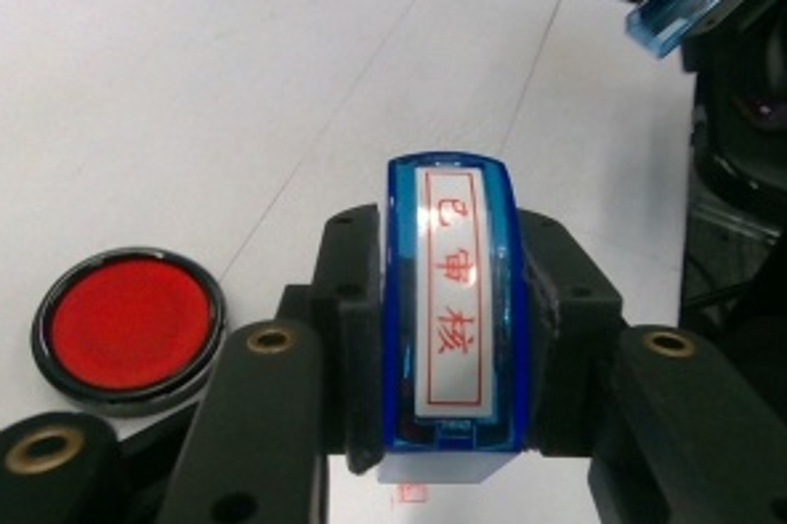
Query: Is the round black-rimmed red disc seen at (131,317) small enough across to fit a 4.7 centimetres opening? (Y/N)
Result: N
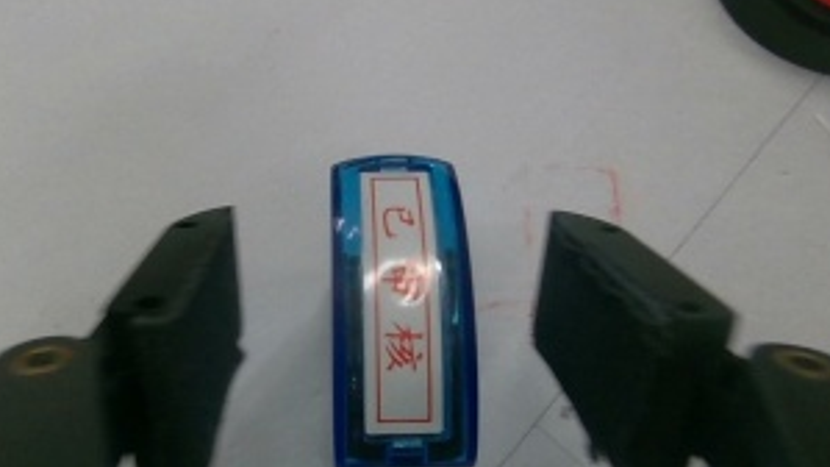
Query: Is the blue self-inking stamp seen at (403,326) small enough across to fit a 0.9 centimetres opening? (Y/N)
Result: N
